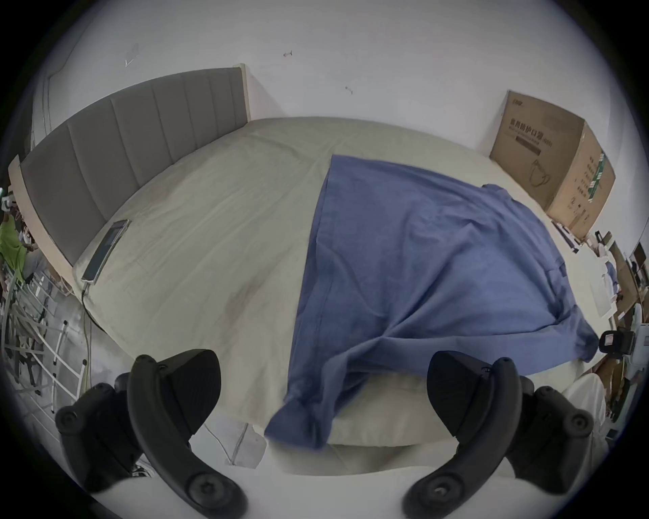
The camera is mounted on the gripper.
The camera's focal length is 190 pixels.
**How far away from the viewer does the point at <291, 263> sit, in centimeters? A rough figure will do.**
22 cm

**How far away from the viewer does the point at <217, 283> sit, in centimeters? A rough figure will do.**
20 cm

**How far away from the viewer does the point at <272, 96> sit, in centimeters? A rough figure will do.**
81 cm

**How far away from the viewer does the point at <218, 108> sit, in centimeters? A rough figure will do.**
61 cm

